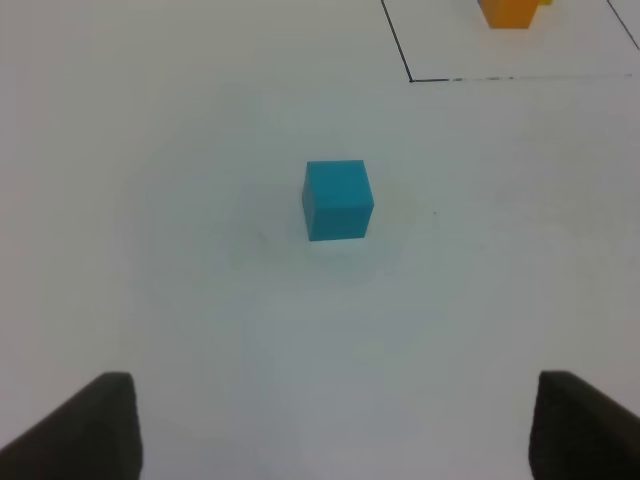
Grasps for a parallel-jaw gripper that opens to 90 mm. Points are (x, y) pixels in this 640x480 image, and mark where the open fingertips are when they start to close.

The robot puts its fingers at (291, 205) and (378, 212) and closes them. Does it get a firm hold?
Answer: Yes

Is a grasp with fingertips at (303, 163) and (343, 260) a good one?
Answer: Yes

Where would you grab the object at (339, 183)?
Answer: [[290, 209], [378, 207]]

